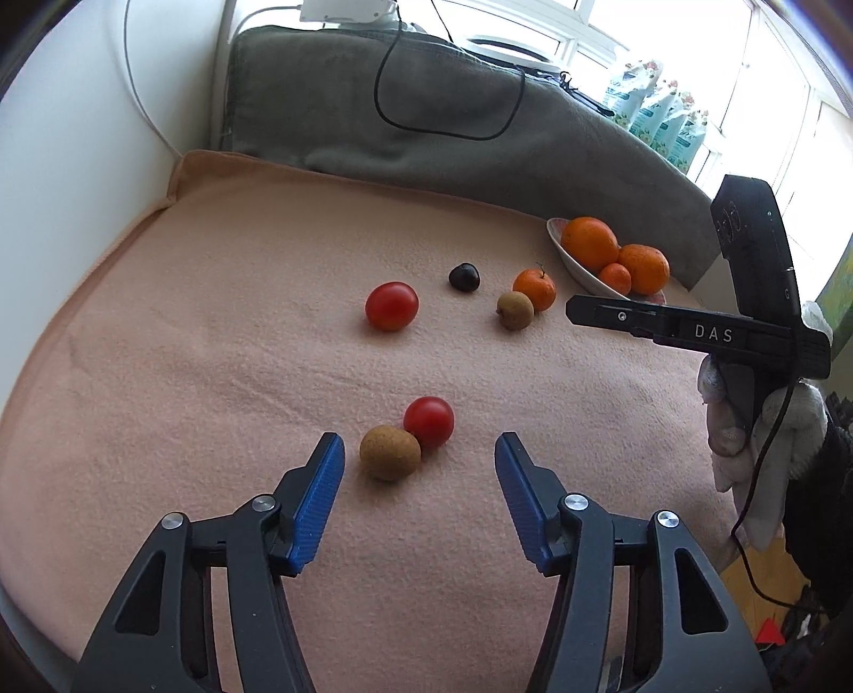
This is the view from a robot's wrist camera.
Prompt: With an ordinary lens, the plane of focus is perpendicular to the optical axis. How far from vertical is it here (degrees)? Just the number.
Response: 44

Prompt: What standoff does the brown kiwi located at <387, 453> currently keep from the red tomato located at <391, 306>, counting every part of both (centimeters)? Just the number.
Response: 7.9

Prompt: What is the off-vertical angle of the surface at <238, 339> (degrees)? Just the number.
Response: 90

